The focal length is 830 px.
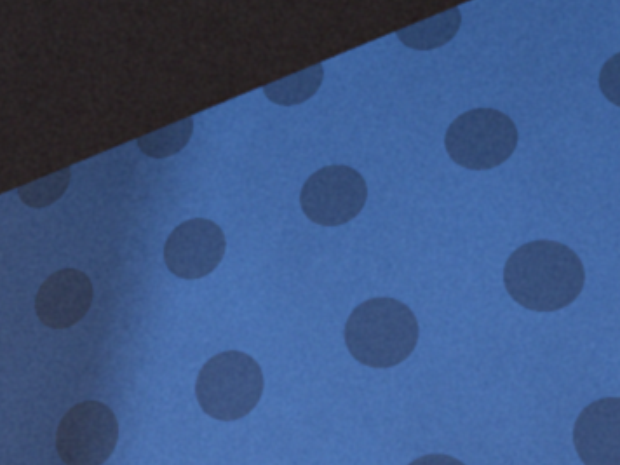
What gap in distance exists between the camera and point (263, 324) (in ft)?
0.645

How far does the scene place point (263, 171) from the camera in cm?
21.4

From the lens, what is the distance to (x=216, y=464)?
18.6 centimetres

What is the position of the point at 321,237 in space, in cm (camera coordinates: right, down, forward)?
(0.3, 0.1, 20.2)

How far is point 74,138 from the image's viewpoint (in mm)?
666

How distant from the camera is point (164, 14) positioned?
1.778 ft

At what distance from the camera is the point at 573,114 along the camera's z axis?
0.657 ft

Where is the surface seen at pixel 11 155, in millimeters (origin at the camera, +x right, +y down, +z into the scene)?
(-249, -64, 682)

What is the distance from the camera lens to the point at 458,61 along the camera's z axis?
8.39 inches

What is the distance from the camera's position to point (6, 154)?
67.9 cm

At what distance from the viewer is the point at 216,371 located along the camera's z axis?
7.66 inches
